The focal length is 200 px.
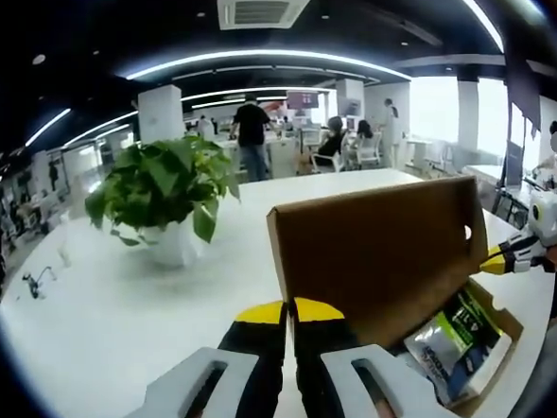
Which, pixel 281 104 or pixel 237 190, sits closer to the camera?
pixel 237 190

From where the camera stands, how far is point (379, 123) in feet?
10.552

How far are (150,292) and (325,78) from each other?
6.807m

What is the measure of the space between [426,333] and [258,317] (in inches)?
8.92

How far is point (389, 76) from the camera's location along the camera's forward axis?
425.6 centimetres

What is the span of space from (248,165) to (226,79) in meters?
3.983

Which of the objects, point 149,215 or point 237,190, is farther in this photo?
point 237,190

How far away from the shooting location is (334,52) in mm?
3334

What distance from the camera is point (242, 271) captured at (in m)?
0.411

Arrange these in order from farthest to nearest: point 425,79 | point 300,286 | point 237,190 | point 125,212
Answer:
point 425,79 > point 237,190 > point 125,212 > point 300,286

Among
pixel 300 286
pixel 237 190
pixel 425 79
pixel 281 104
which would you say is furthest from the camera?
pixel 281 104

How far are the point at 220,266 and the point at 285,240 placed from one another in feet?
1.200

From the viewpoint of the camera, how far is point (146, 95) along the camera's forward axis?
149.26 inches

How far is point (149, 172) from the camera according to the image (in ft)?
0.871

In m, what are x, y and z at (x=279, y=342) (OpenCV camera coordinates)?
(0.000, 0.054, 0.068)

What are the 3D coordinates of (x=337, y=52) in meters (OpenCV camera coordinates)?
(1.256, -3.543, 3.345)

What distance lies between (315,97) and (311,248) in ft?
11.932

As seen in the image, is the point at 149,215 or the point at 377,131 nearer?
the point at 149,215

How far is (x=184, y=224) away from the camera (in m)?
0.390

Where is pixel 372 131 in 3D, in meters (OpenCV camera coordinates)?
(1.537, -1.291, 2.889)

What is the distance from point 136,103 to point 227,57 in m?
2.808

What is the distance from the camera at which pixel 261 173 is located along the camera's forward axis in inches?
112.84

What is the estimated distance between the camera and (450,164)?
3078 millimetres
